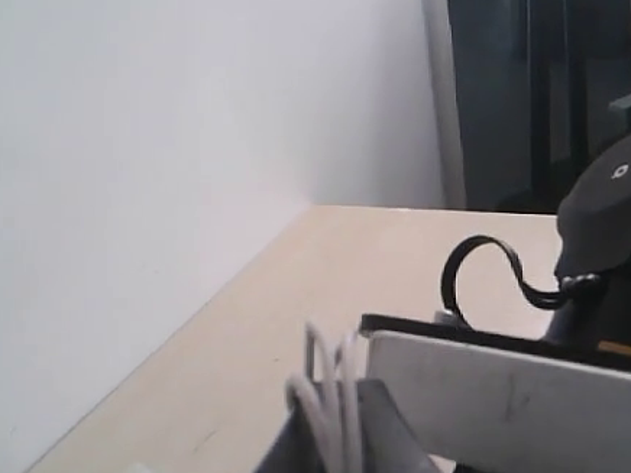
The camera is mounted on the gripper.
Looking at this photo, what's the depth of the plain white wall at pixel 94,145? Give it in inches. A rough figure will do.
28
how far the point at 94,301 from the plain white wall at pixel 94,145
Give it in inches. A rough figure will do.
6
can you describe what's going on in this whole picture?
it's a tilted close-up view over a light tan surface that meets a plain white wall on the left. a pale box-like thing with a dark rim sits at the lower right, with a dark object and a curved black strap or cable behind it. blurry whitish loops stick up in the foreground, and the upper right background is dark.
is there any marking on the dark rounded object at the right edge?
yes, it has a small light-colored oval symbol near its top.
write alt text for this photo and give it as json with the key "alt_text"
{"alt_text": "a tan surface beside a white wall, with a pale dark-rimmed box, a dark object with a curved black strap, and blurry whitish loops in front"}
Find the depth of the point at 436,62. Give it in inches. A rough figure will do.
58
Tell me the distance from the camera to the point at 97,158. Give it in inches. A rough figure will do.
28
